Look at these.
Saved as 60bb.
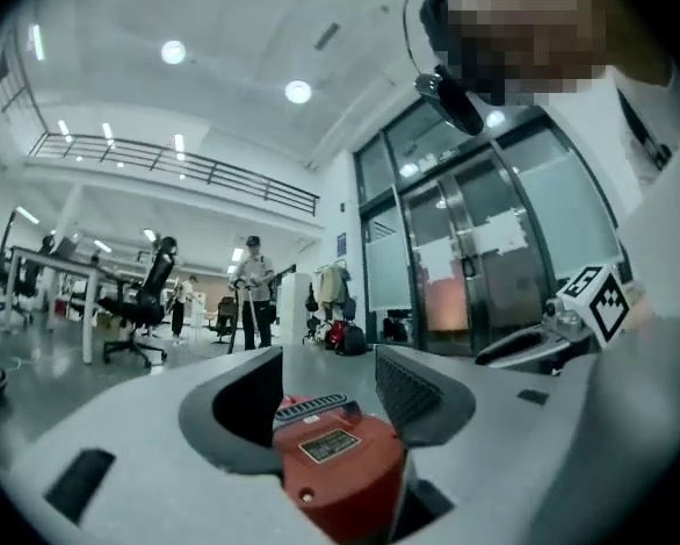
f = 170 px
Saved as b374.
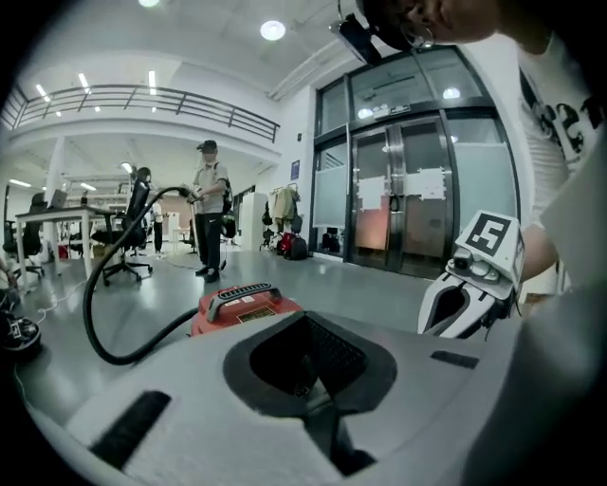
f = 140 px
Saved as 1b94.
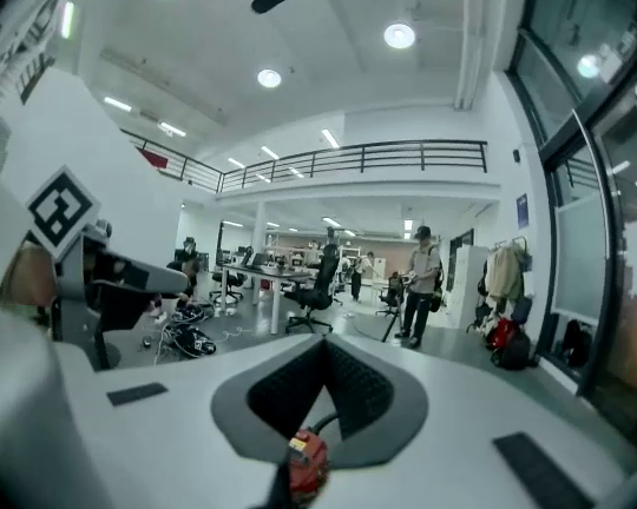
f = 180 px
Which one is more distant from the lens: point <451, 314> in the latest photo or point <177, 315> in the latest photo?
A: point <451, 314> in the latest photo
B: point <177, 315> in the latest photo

A: point <451, 314> in the latest photo

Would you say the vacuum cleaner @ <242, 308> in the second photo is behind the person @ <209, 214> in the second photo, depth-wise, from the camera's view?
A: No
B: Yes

A: No

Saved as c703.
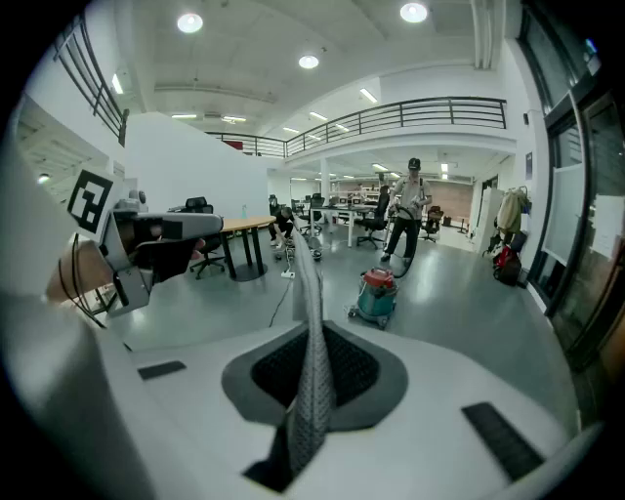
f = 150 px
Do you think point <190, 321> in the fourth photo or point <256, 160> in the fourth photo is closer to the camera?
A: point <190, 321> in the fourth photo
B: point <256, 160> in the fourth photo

A: point <190, 321> in the fourth photo

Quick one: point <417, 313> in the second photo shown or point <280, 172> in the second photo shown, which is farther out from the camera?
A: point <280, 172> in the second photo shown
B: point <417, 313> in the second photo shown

A: point <280, 172> in the second photo shown

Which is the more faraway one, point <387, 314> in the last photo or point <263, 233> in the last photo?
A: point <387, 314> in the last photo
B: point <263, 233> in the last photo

B: point <263, 233> in the last photo

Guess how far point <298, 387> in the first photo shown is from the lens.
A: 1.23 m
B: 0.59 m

A: 1.23 m

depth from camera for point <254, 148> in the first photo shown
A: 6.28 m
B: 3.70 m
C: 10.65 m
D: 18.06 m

B: 3.70 m

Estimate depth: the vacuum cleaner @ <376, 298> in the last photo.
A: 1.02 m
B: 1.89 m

A: 1.02 m

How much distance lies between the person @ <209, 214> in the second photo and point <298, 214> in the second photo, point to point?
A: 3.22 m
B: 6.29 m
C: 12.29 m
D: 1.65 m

D: 1.65 m

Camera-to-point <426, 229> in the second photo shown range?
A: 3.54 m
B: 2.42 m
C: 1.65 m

C: 1.65 m

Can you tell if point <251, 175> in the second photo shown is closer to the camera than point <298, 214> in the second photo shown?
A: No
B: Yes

A: No

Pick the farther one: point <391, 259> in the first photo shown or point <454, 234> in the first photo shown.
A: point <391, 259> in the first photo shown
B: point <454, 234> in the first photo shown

A: point <391, 259> in the first photo shown

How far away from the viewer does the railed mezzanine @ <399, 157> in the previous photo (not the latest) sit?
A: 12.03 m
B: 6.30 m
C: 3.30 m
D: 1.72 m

C: 3.30 m

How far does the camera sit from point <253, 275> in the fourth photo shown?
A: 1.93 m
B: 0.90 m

A: 1.93 m

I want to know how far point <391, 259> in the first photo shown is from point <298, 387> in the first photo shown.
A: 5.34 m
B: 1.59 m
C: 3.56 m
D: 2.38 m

D: 2.38 m

